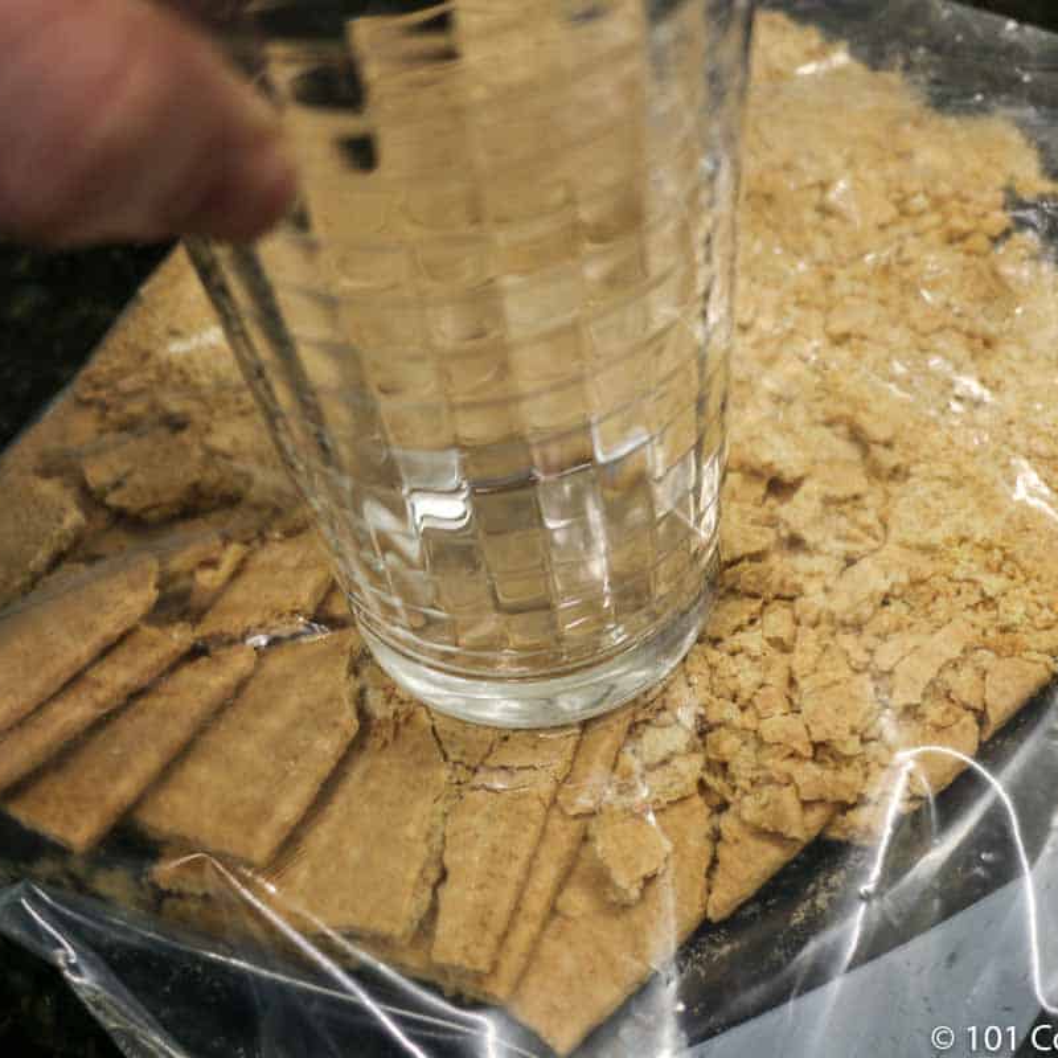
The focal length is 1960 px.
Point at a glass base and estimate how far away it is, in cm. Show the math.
Pixel: (550, 689)
Edge pixels: (407, 692), (683, 657)
Size in the image = √((683 - 407)² + (692 - 657)²) = 278 px
Actual size ≈ 4.8 cm
Distance from the camera = focal length × actual size / size in the image = 1960 × 4.8 / 278 = 33.8 cm
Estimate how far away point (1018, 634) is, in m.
0.341
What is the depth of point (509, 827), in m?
0.329
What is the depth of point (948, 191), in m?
0.400
